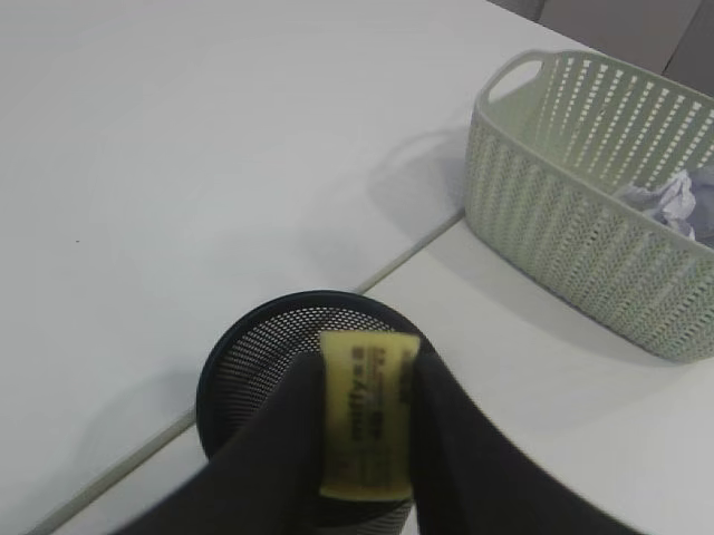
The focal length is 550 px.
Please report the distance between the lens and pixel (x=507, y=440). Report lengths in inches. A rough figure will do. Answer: 3
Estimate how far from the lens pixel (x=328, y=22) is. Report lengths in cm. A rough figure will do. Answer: 61
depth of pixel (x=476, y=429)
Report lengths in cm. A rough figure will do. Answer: 9
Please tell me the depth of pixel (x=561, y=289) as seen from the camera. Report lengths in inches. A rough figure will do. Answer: 14
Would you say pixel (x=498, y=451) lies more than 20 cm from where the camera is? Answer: No.
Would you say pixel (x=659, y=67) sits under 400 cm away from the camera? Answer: Yes.
